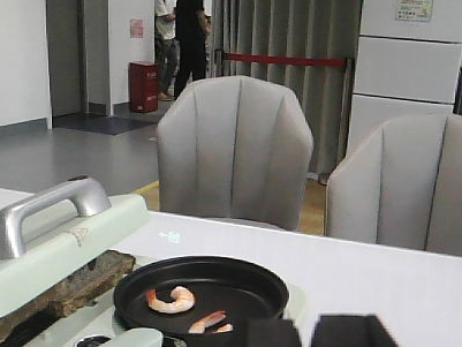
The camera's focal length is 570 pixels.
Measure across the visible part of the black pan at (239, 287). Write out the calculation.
Real size ≈ 15.7 cm
Opposite edges: (114, 303), (286, 303)
Apparent size = 286 - 114 = 172 px
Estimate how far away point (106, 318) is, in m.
0.52
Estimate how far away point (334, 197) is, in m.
1.30
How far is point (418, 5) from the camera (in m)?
3.08
